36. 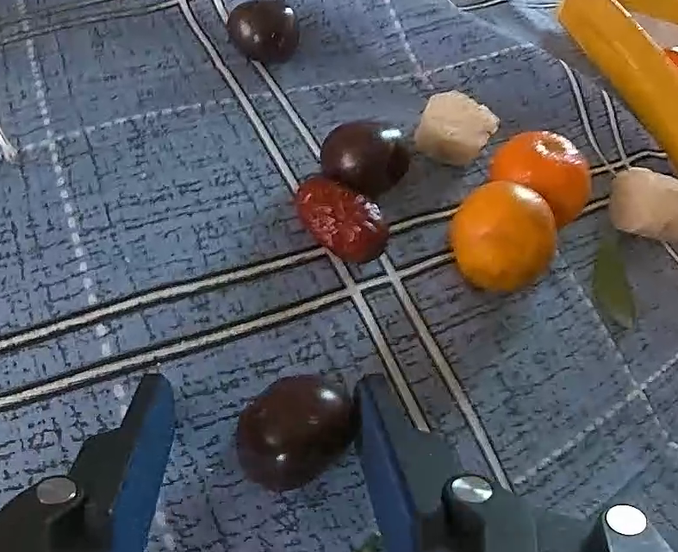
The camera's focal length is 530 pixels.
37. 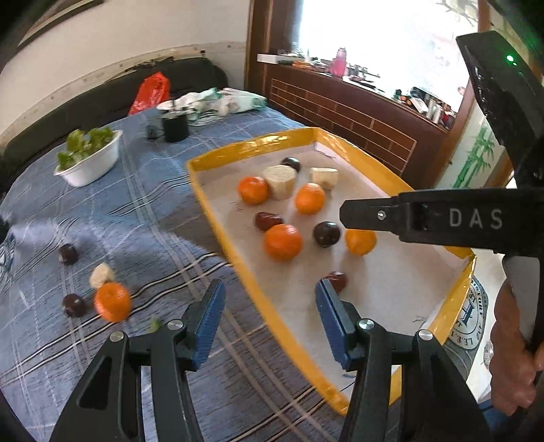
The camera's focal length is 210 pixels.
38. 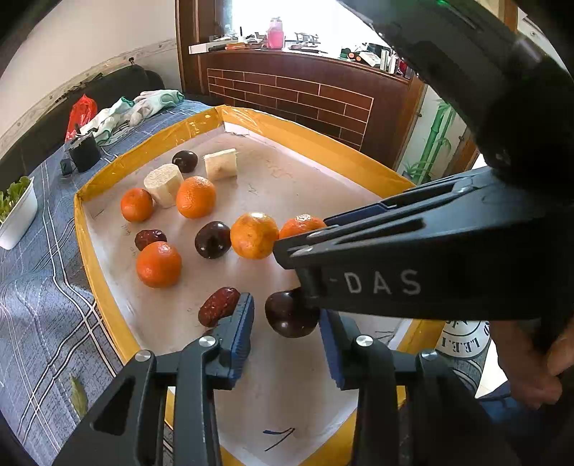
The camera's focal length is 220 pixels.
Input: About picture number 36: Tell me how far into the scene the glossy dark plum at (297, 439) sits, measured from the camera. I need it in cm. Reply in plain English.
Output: That's 10.7 cm.
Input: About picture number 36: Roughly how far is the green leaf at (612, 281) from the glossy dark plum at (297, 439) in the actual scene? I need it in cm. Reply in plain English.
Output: Looks like 14.5 cm.
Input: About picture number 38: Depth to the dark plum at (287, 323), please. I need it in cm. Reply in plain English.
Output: 10.7 cm or so.
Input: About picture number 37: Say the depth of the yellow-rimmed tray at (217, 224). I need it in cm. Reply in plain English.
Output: It's about 17.7 cm away.
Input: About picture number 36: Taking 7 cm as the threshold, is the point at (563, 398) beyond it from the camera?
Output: yep
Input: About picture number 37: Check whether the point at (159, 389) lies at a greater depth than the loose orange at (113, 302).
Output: nope
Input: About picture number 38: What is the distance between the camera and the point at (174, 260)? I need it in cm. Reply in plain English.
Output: Estimated at 13.9 cm.
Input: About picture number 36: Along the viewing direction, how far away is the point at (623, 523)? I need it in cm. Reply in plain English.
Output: Approximately 7.2 cm.
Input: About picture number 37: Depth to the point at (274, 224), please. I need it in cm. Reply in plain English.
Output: About 21.4 cm.
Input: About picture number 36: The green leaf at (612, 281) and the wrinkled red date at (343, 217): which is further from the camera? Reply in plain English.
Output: That would be the green leaf.
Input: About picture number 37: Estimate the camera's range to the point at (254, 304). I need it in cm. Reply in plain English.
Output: Close to 17.6 cm.
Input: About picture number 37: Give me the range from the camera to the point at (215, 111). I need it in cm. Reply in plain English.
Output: Its depth is about 46.2 cm.
